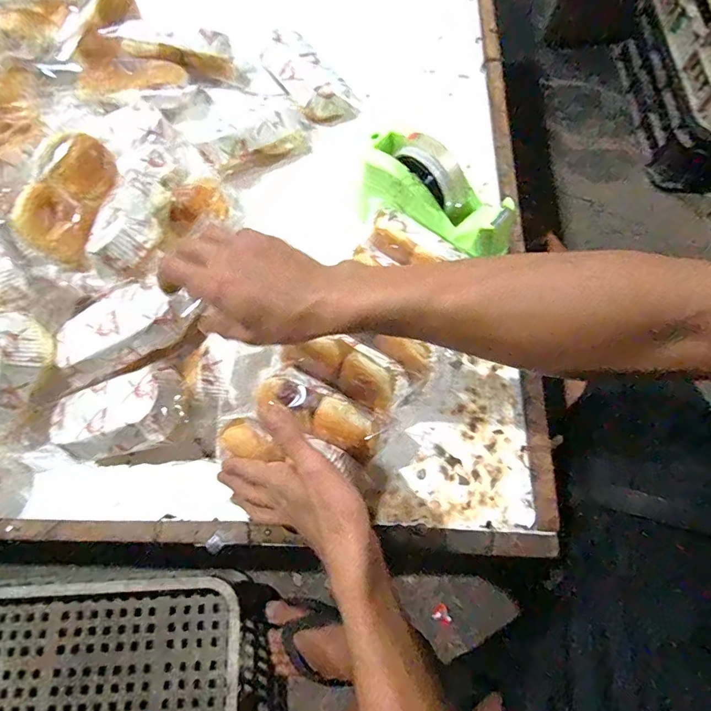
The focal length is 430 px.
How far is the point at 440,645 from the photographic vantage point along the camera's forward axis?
2.077 ft

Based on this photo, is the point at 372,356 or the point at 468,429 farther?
the point at 468,429

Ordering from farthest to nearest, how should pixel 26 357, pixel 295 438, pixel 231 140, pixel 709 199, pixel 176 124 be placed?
pixel 709 199 → pixel 176 124 → pixel 231 140 → pixel 26 357 → pixel 295 438

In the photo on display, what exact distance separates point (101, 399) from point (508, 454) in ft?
1.336

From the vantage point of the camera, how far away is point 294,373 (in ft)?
1.383

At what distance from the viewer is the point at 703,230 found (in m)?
0.821

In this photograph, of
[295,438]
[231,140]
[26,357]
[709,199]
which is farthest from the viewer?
[709,199]

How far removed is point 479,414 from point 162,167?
1.527 feet

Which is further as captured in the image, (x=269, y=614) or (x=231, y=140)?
(x=269, y=614)

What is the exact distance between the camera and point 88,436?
1.329 feet

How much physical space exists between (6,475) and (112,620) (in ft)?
1.127

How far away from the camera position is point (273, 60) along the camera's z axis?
0.585 meters

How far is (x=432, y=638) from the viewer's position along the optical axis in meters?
0.637

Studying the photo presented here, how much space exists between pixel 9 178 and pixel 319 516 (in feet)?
1.772

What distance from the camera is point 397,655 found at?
268 mm

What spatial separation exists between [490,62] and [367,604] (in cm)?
68.8

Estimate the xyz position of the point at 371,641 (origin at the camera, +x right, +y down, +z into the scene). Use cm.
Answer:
(1.0, 17.7, 26.8)

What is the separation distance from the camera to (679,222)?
828 mm

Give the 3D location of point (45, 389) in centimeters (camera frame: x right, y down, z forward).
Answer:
(-30.0, 3.3, 41.9)

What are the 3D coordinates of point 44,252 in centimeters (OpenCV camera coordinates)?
(-30.5, -10.1, 42.5)

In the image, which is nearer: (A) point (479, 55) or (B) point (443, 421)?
(B) point (443, 421)

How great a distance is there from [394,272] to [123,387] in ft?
0.920

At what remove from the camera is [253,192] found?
55.5 centimetres
